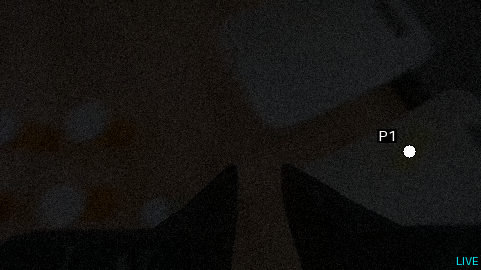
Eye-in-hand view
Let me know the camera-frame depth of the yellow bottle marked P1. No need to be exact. Roughly 11 inches.
